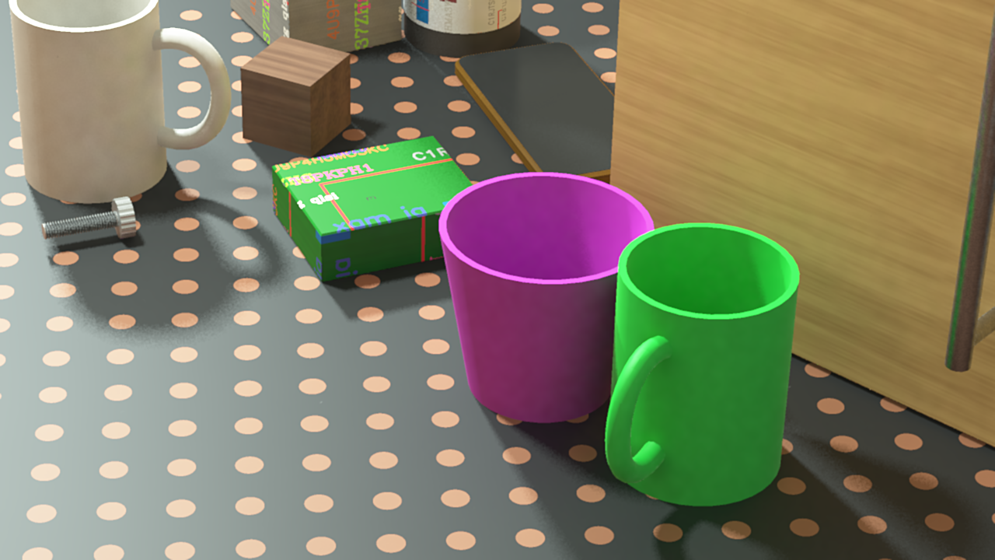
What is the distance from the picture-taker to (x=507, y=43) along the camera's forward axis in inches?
55.01

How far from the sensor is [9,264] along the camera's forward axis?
1202 mm

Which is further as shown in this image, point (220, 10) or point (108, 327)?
point (220, 10)

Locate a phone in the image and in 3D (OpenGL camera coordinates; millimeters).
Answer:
(545,106), at (25, 90, -1328)

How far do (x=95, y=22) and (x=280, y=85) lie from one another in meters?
0.097

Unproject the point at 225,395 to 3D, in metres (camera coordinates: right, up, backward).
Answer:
(-0.119, -0.050, -1.116)

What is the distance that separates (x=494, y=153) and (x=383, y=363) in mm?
197

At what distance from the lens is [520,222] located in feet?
3.712

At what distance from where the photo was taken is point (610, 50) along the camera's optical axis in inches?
55.19

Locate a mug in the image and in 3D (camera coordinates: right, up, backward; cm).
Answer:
(699, 367), at (8.0, -3.5, -102.0)

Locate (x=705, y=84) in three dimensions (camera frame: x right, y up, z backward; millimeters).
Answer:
(91, 85, -1120)

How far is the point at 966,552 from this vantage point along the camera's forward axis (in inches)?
40.74

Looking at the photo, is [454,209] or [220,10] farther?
[220,10]

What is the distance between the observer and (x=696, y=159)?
3.743 ft

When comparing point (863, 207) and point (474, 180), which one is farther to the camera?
point (474, 180)

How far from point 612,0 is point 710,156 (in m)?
0.337

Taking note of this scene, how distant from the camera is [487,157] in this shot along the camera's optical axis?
129.8cm

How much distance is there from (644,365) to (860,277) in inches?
5.72

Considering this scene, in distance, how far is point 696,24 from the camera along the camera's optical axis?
1109 mm
